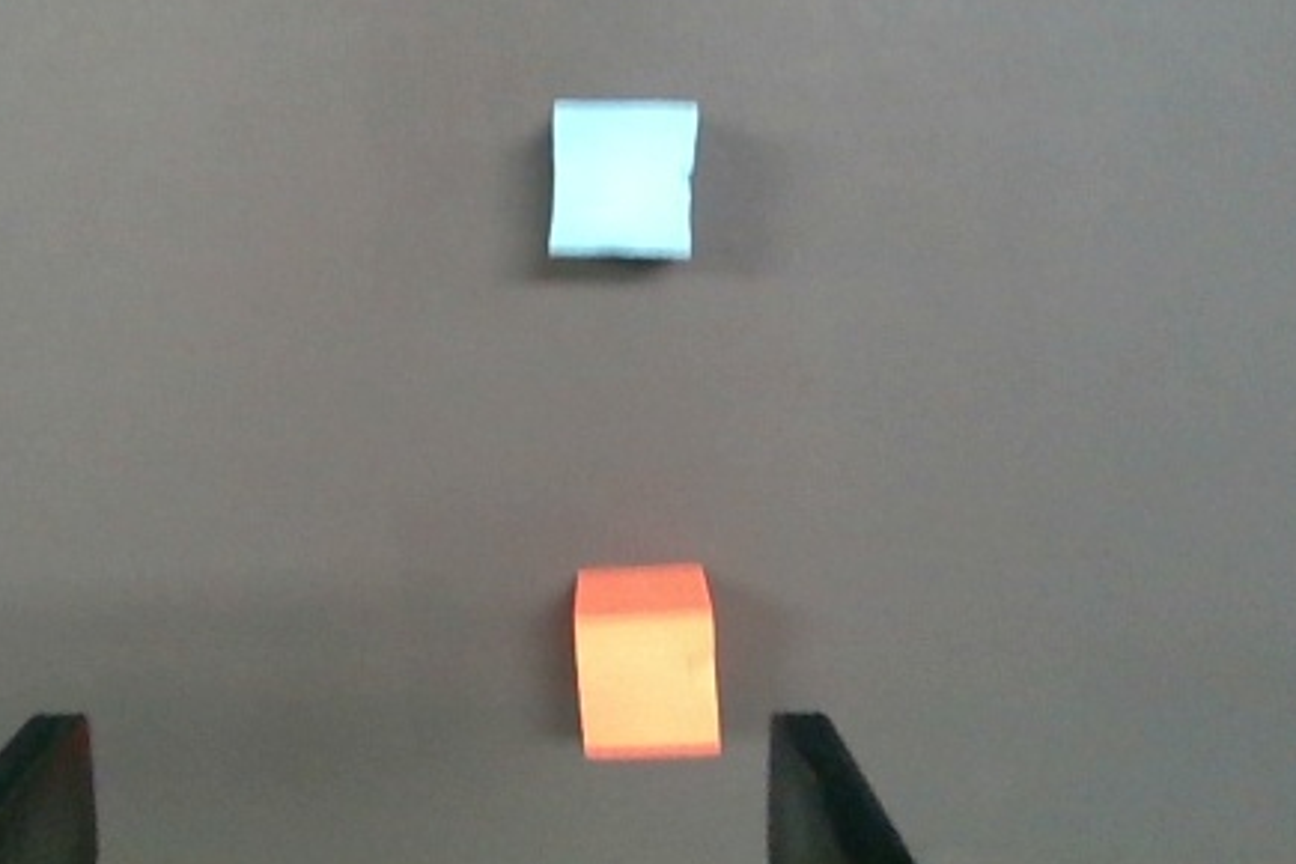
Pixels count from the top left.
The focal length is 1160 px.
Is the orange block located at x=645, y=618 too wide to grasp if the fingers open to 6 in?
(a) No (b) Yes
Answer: (a)
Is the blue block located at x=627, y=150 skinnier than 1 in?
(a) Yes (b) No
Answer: (b)
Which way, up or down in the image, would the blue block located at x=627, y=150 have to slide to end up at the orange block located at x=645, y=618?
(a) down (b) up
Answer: (a)
